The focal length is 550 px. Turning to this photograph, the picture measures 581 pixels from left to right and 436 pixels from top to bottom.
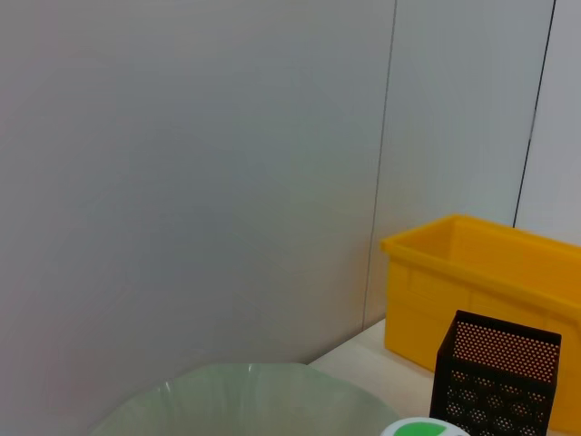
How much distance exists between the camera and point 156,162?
1.185 ft

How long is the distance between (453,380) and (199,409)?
182mm

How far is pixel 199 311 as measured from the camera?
1.389ft

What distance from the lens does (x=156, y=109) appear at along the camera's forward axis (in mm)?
352

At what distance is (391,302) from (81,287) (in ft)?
1.00

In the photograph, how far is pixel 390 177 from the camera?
0.57 metres

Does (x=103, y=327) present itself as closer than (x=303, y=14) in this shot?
Yes

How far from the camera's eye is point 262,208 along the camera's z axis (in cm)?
44.6

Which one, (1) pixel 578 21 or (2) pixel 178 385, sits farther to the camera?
(1) pixel 578 21

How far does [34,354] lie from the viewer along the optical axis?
334 millimetres

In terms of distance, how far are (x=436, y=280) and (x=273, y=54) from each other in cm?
24.3

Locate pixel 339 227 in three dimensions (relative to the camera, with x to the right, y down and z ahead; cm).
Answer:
(5.3, 0.7, 53.2)

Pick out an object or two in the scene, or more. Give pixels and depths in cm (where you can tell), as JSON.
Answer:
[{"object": "trash can", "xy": [480, 290], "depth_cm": 46.8}, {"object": "pen holder", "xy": [499, 371], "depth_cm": 34.7}, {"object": "bottle cap", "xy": [418, 429]}]

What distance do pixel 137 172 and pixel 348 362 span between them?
300mm

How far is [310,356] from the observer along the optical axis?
55.0 centimetres

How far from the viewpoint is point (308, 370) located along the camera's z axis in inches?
16.70

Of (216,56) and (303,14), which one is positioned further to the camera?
(303,14)

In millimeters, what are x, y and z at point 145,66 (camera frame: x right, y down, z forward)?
(-85, -93, 339)
